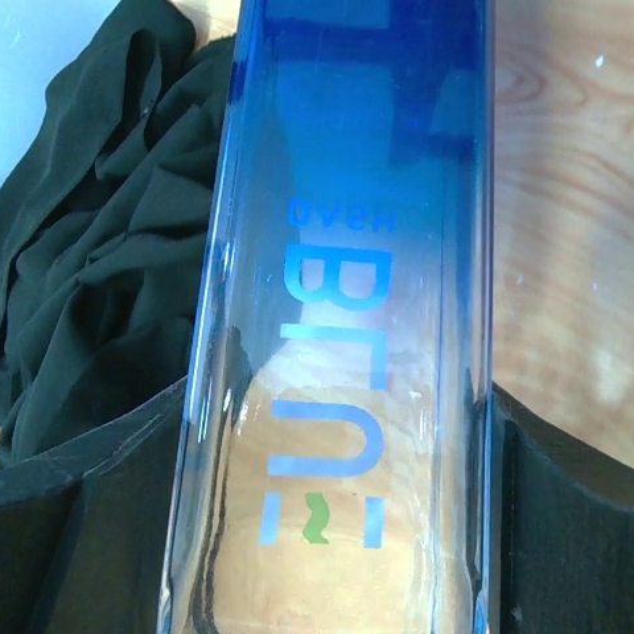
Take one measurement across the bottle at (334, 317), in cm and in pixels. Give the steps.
Real size ≈ 5.6 cm
Opposite edges: (198, 317), (489, 317)
Apparent size = 489 − 198 = 291 px
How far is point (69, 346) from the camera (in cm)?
25.4
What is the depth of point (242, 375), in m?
0.104
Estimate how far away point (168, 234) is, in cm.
25.1
